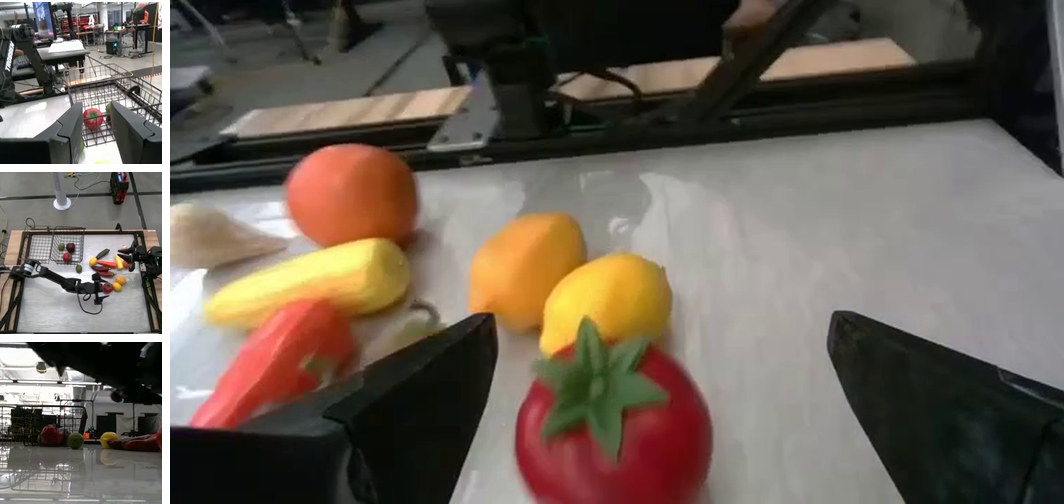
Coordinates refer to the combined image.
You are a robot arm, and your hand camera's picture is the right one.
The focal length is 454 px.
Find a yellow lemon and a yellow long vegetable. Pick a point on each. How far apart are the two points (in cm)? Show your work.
Yellow lemon: pixel (607, 297), depth ≈ 19.0 cm
Yellow long vegetable: pixel (311, 282), depth ≈ 24.3 cm
Gap across the image ≈ 16.2 cm
Depth gap = 24.3 − 19.0 = 5.3 cm
Straight-line distance = √(gap across the image² + depth gap²) = √(16.2² + 5.3²) = 17.0 cm
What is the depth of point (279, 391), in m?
0.196
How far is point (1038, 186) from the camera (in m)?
0.275
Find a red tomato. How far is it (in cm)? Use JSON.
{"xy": [614, 422], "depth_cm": 13.2}
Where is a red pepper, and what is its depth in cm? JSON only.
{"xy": [274, 356], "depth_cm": 20.3}
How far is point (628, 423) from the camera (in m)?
0.132
